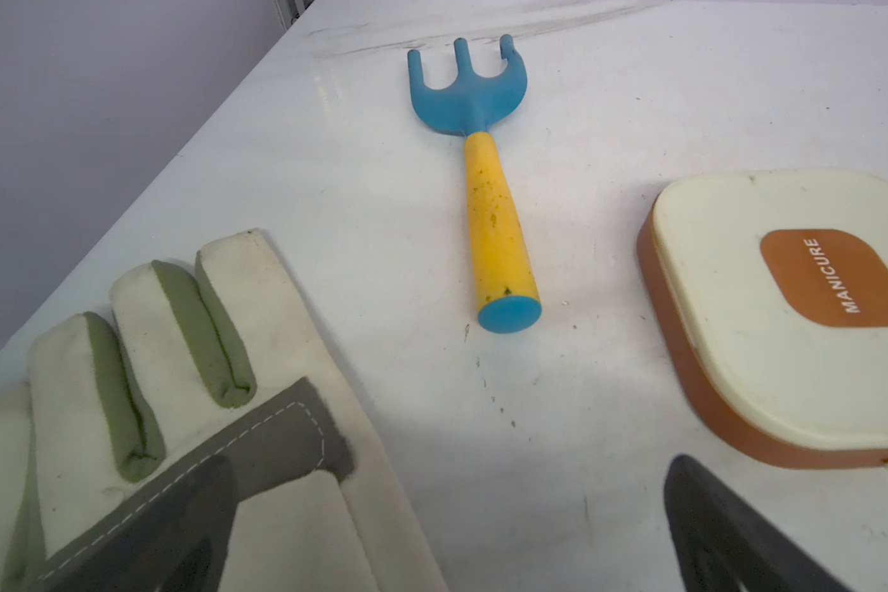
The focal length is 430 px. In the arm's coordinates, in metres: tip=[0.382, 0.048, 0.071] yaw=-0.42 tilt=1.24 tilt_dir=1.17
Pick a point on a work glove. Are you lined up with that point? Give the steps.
Work glove: at (134, 389)
Where the gripper would land if lowered vertically: (469, 539)
Gap right in the picture: about -0.124 m
Gap up in the picture: about 0.044 m
Picture right, in the arm's axes = (cos(yaw), sin(yaw)) = (cos(-0.42), sin(-0.42)) = (0.913, -0.408)
Picture up, in the arm's axes = (-sin(yaw), cos(yaw)) = (0.408, 0.913)
Move = gap right * picture right + gap up * picture up = -0.124 * (0.913, -0.408) + 0.044 * (0.408, 0.913) = (-0.095, 0.091) m
Target = tip + move = (0.382, 0.048) + (-0.095, 0.091) = (0.287, 0.139) m
Distance to move = sqrt((-0.095)^2 + 0.091^2) = 0.132 m
Lined up (within 0.02 m)? 0.132 >= 0.02, so no
